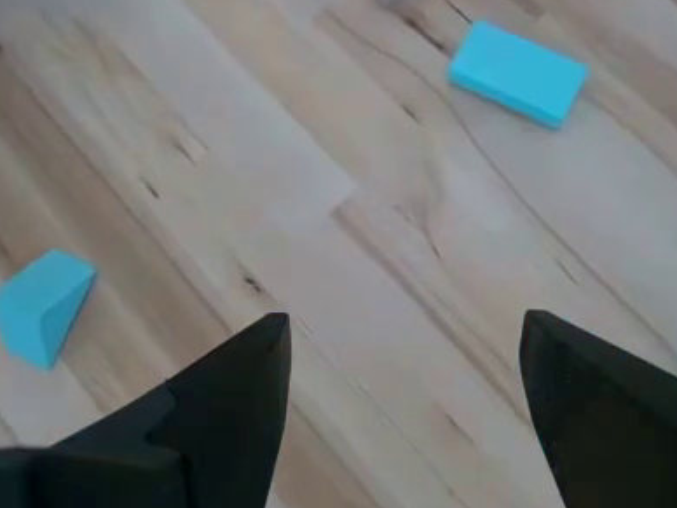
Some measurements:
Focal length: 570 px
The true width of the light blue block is three centimetres.
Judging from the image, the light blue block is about six centimetres long.
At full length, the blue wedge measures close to six centimetres.
